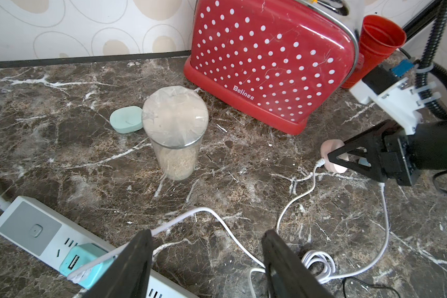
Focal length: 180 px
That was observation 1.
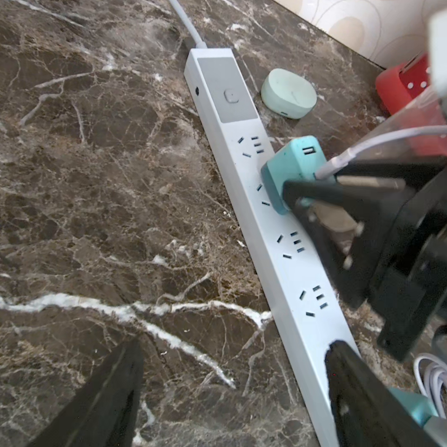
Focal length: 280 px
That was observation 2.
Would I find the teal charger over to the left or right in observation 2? right
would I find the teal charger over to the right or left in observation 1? left
